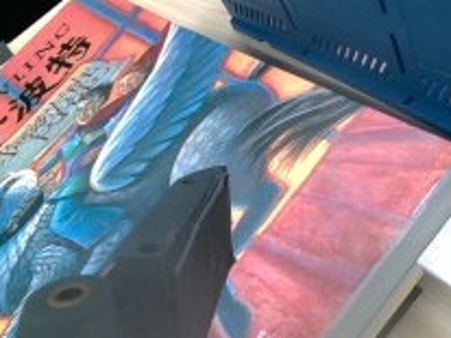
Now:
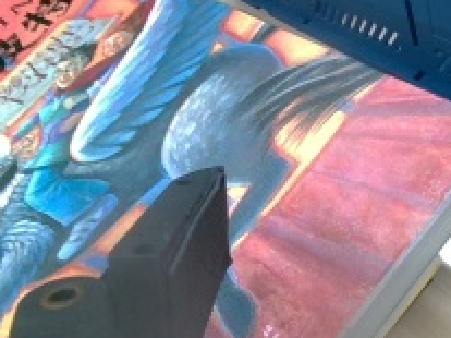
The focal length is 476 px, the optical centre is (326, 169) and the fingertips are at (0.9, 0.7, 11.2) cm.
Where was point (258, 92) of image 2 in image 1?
[253, 125]
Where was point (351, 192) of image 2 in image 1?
[333, 212]
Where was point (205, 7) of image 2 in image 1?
[208, 48]
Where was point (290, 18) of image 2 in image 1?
[290, 49]
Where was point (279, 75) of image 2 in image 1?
[273, 108]
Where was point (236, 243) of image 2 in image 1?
[234, 259]
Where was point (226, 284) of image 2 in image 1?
[225, 295]
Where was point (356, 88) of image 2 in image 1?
[338, 119]
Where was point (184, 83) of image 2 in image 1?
[189, 118]
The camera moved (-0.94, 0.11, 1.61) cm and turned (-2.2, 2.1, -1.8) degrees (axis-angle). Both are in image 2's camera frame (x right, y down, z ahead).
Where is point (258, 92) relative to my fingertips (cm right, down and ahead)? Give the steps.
In image 1: (253, 125)
Lens distortion: small
Without the rotation = (253, 125) rotated by (2.2, -2.1, 1.8) degrees = (236, 104)
Shift in x = 236 − 258 = -22 px
Pixels from centre = 236 − 326 = -90 px
Depth = (focal length × move right − pixels from centre × move ahead) ÷ shift = (476 × (-0.94) − (-90) × 1.61) ÷ (-22) = (-447.44 − (-144.9)) ÷ (-22) = -302.54 ÷ (-22) = 13.8 cm
Right of the camera = (x − centre x) × depth ÷ focal length = (258 − 326) × 13.8 ÷ 476 = -2.0 cm
Down from the camera = (y − centre y) × depth ÷ focal length = (92 − 169) × 13.8 ÷ 476 = -2.2 cm
Offset = (right, down, depth) − fingertips = (-2.0, -2.2, 13.8) − (0.9, 0.7, 11.2) = (-2.9, -2.9, 2.6) cm
If I closed now, would that point be between the fingertips? no
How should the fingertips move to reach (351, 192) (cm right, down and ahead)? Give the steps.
In image 1: (333, 212)
Lens distortion: small
Without the rotation = (333, 212) rotated by (2.2, -2.1, 1.8) degrees = (314, 194)
Shift in x = 314 − 351 = -37 px
Pixels from centre = 314 − 326 = -12 px
Depth = (focal length × move right − pixels from centre × move ahead) ÷ shift = (476 × (-0.94) − (-12) × 1.61) ÷ (-37) = (-447.44 − (-19.32)) ÷ (-37) = -428.12 ÷ (-37) = 11.6 cm
Right of the camera = (x − centre x) × depth ÷ focal length = (351 − 326) × 11.6 ÷ 476 = 0.6 cm
Down from the camera = (y − centre y) × depth ÷ focal length = (192 − 169) × 11.6 ÷ 476 = 0.6 cm
Offset = (right, down, depth) − fingertips = (0.6, 0.6, 11.6) − (0.9, 0.7, 11.2) = (-0.3, -0.1, 0.4) cm
If I closed now, would that point be between the fingertips? yes
